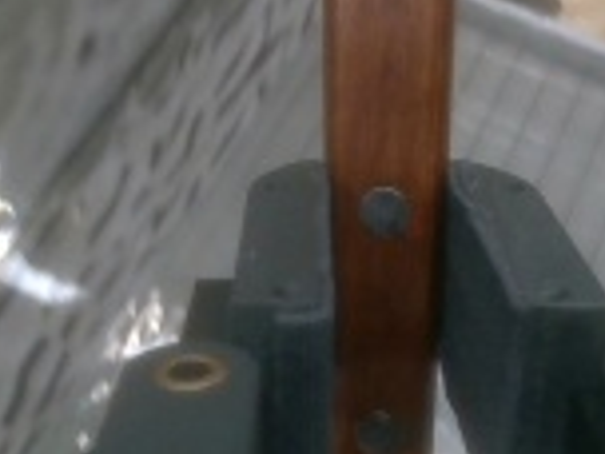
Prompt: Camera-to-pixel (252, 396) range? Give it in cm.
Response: 6.6

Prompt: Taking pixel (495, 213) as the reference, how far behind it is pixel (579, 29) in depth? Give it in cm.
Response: 17.1

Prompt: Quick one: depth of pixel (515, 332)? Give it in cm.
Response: 7.1

